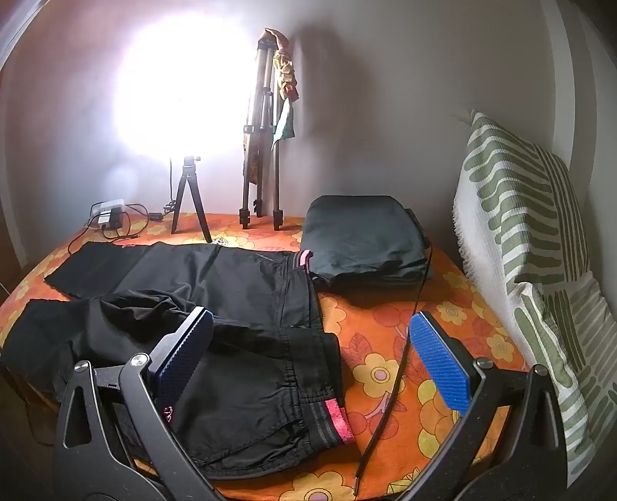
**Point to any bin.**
I can't find the bin in this picture.

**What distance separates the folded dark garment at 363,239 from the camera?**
It's roughly 44.2 cm from the lens.

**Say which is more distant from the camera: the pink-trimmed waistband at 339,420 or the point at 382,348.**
The point at 382,348 is deeper.

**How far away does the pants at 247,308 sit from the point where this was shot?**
Roughly 32.8 cm from the viewpoint.

